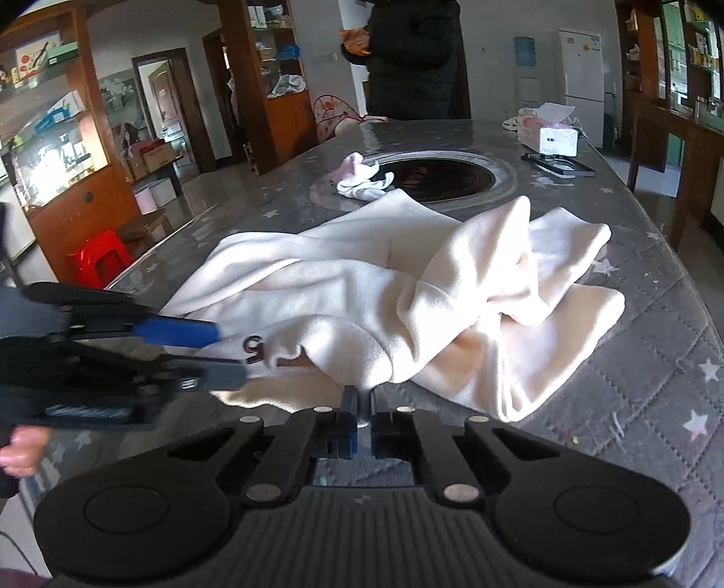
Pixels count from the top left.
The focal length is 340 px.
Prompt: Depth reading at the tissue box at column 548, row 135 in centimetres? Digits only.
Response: 48.2

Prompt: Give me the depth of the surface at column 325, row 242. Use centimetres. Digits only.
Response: 28.9

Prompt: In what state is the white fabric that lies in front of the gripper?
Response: Crumpled and unfolded

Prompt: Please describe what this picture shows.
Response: A white garment lies crumpled on a dark, star-patterned table covering, with black gripper parts in the foreground and a person in dark clothing standing at the far end of a room with cabinets and a refrigerator.

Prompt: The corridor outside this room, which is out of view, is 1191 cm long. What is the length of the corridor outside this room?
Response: The corridor is 1191 cm long.

